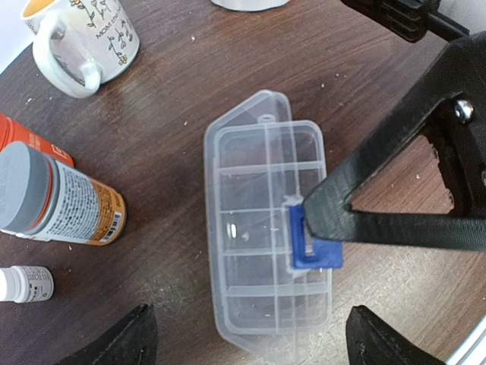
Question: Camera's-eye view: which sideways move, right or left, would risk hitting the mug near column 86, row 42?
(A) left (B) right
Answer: (A) left

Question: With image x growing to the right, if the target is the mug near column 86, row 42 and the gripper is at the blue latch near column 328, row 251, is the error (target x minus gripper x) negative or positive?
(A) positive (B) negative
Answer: (B) negative

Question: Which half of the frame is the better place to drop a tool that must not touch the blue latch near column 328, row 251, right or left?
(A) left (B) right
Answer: (A) left

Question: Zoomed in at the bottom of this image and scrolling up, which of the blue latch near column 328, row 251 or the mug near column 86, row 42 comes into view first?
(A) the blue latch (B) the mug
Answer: (A) the blue latch

